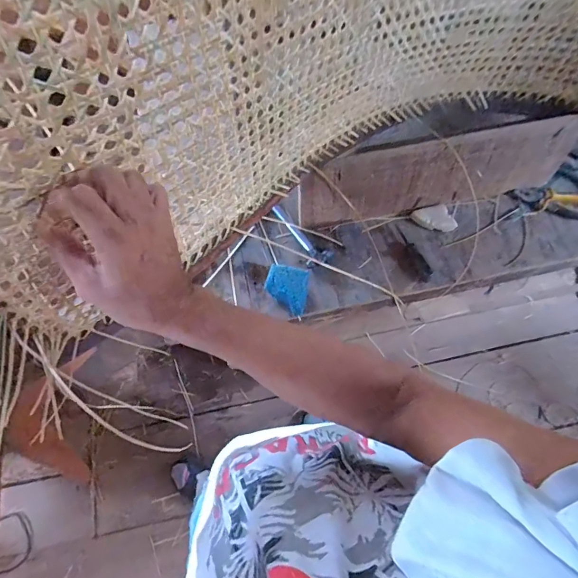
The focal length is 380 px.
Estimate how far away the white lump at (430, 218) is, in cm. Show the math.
Edge pixels: (409, 216), (457, 224)
Physical size: about 9.7 cm
Size in pixels = sqrt((457 - 409)^2 + (224 - 216)^2) = 49 px
Depth = focal length * physical size / size in pixels = 380 * 9.7 / 49 = 75.2 cm
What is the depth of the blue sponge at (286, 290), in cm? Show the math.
Edge pixels: (291, 266), (291, 316)
Physical size: about 9.2 cm
Size in pixels = 316 - 266 = 50 px
Depth = focal length * physical size / size in pixels = 380 * 9.2 / 50 = 69.9 cm
